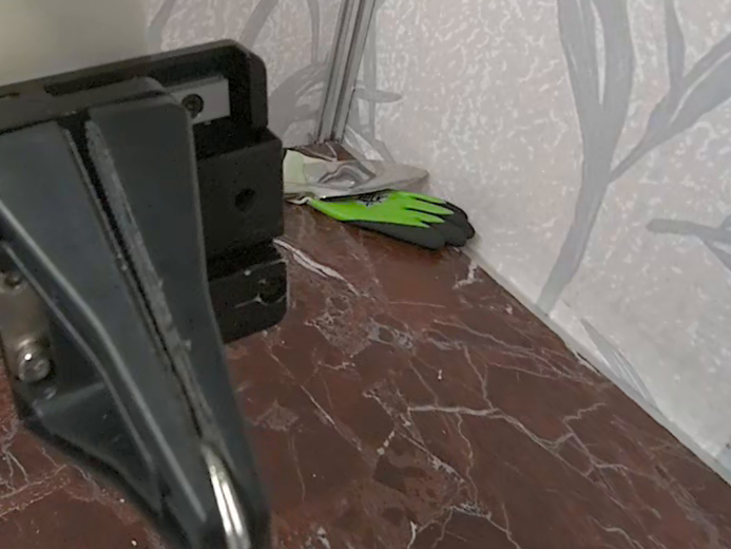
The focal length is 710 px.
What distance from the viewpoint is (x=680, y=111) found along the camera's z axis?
67.4 centimetres

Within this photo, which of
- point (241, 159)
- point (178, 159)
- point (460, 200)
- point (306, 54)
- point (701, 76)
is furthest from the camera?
point (306, 54)

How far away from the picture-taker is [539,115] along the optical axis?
784 millimetres

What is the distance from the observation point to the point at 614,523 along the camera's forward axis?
59.9 cm

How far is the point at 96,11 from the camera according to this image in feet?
0.457

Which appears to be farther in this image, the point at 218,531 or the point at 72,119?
the point at 72,119

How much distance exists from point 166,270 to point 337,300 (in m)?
0.603

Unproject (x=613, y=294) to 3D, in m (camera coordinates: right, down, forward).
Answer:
(0.233, 0.012, 0.763)

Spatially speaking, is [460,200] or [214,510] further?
[460,200]

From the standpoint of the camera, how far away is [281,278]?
18.4cm

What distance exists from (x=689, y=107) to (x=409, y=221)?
29.4 cm

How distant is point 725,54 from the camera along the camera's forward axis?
0.638 metres

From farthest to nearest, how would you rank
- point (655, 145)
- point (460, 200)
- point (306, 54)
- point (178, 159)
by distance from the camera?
point (306, 54)
point (460, 200)
point (655, 145)
point (178, 159)

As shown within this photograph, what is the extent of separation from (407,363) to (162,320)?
57.1 cm

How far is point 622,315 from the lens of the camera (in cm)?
76.0

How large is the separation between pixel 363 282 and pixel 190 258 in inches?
25.03

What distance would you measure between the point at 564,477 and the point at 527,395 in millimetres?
83

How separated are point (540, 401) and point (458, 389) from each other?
7.4 centimetres

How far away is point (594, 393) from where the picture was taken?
71.5cm

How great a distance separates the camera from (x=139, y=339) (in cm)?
10.7

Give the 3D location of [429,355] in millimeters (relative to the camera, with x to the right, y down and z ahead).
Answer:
(52, 66, 690)

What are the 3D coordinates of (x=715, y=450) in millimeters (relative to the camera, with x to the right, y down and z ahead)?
(295, 136, 713)

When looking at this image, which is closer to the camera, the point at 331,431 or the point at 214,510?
the point at 214,510
